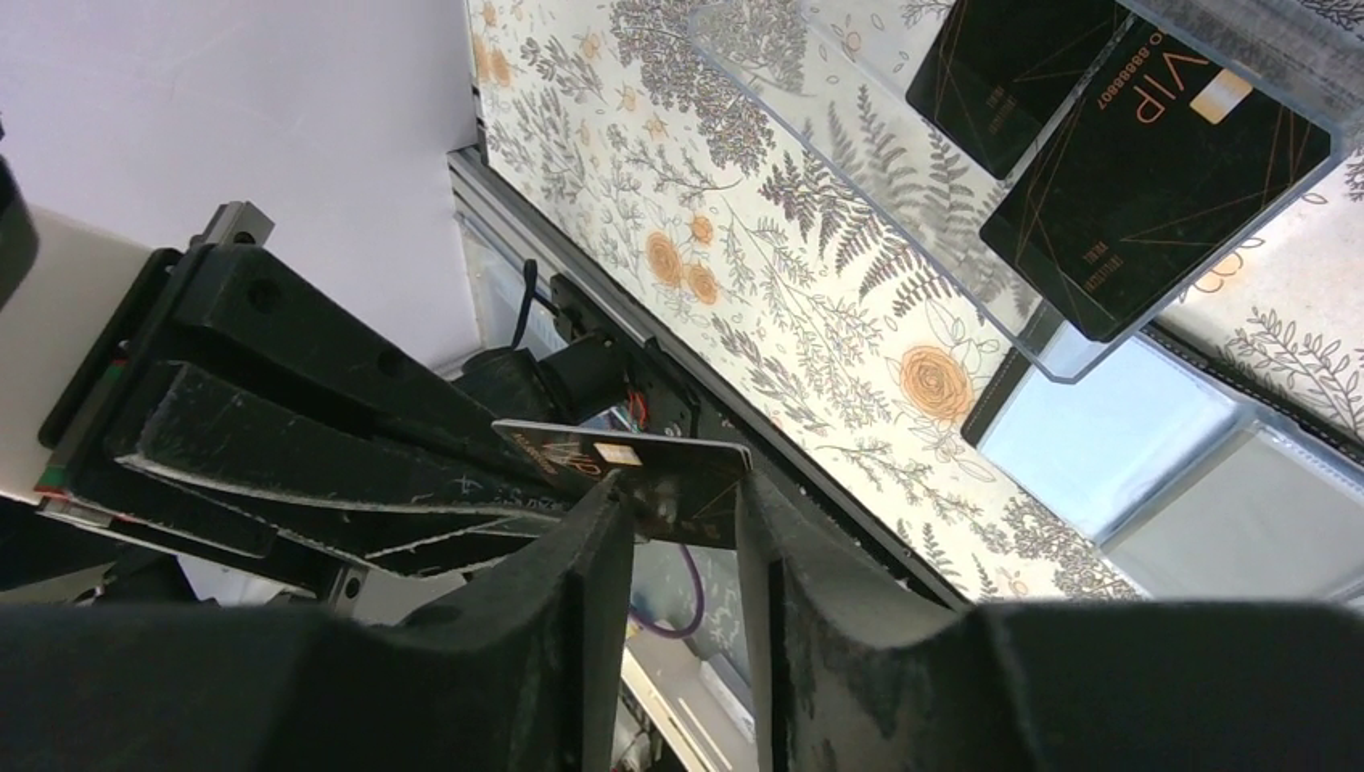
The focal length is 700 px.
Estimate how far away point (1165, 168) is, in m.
0.188
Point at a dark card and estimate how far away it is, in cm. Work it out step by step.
Pixel: (1176, 151)
Endpoints: (1061, 124), (1223, 247)
Span in pixels = sqrt((1223 - 1061)^2 + (247 - 124)^2) = 203 px
True span: about 5.5 cm
Depth = focal length * true span / span in pixels = 700 * 5.5 / 203 = 19.0 cm
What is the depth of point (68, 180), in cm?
52.6
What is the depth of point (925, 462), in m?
0.369
